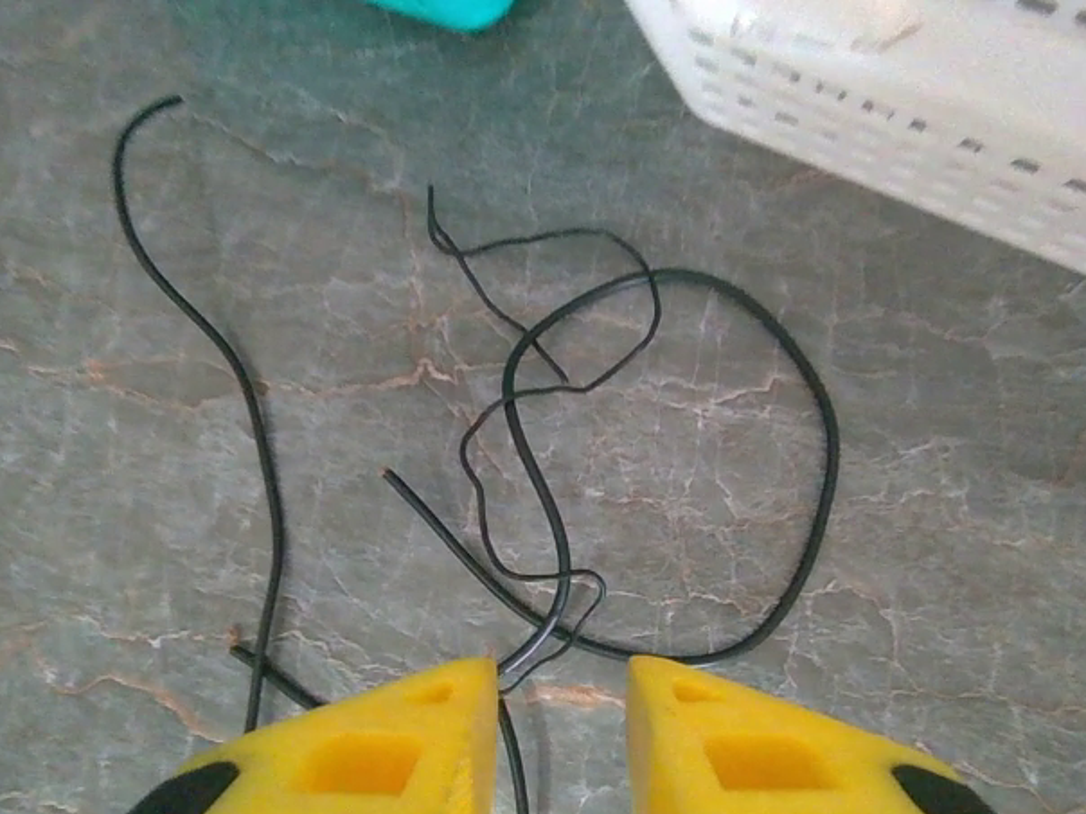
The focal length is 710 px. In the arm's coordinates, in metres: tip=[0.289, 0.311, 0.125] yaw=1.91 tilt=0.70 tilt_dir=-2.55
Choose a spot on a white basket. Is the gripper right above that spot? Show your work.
White basket: at (979, 112)
Where the gripper would land: (643, 632)
Error right in the picture ~ 0.061 m
Error up in the picture ~ 0.079 m
Picture right, in the arm's axes = (cos(yaw), sin(yaw)) = (cos(1.91), sin(1.91)) = (-0.333, 0.943)
Picture up, in the arm's axes = (-sin(yaw), cos(yaw)) = (-0.943, -0.333)
Move = error right * picture right + error up * picture up = 0.061 * (-0.333, 0.943) + 0.079 * (-0.943, -0.333) = (-0.095, 0.031) m
Target = tip + move = (0.289, 0.311) + (-0.095, 0.031) = (0.194, 0.342) m
Length of the move = sqrt((-0.095)**2 + 0.031**2) = 0.100 m
Lined up (within 0.02 m)? 0.100 >= 0.02, so no
